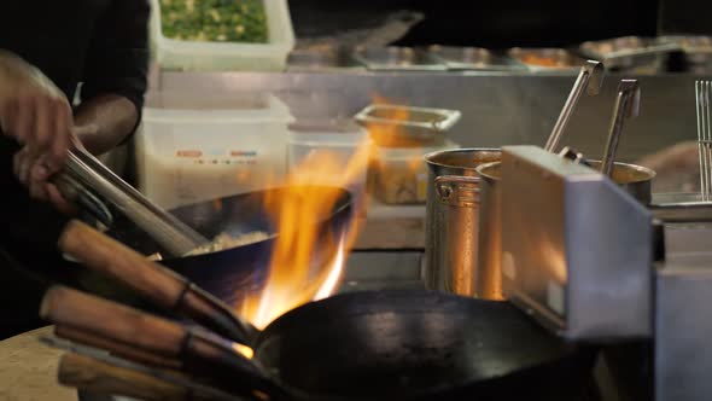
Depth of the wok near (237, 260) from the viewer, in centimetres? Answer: Close to 155.1 centimetres.
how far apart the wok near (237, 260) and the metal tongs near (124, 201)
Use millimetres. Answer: approx 186 millimetres
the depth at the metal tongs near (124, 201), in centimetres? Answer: The camera is 165.1 centimetres from the metal tongs near (124, 201).
